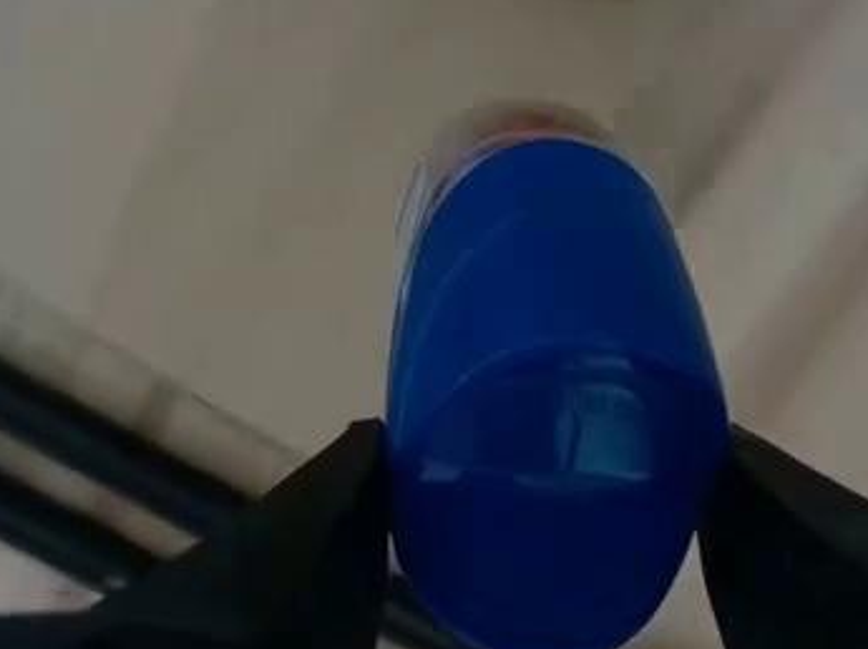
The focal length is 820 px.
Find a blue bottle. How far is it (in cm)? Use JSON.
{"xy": [549, 459], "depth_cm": 8.9}
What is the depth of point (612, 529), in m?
0.092
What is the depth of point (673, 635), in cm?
36.6
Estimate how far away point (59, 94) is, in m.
0.266
